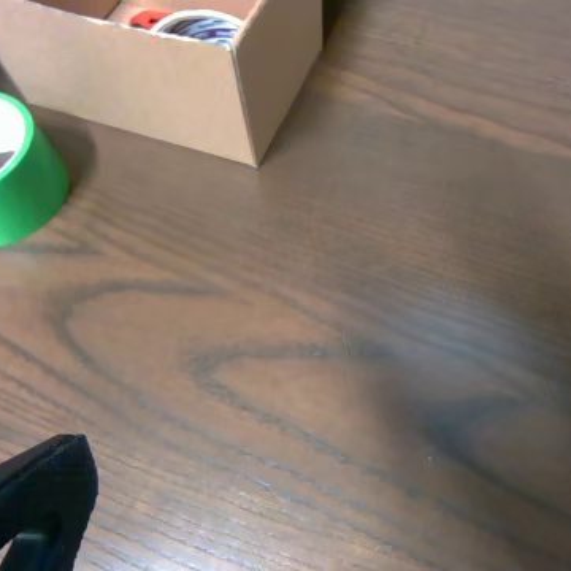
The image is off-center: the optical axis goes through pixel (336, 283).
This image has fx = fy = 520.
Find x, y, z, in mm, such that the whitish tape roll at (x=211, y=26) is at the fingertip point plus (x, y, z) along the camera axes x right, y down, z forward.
[-93, -226, 287]
